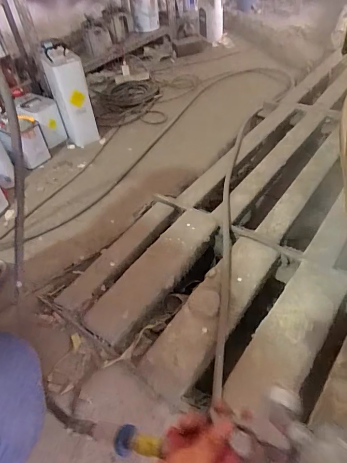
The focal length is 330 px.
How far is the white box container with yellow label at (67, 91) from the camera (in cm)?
125.2
